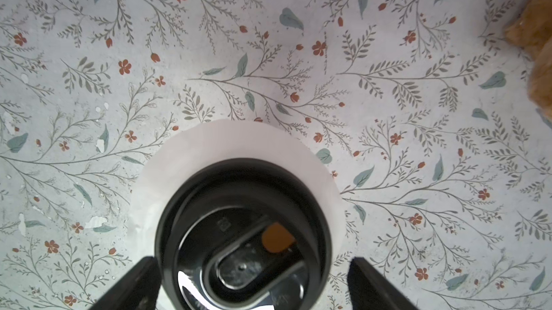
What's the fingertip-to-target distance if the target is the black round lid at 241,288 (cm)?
2.0 centimeters.
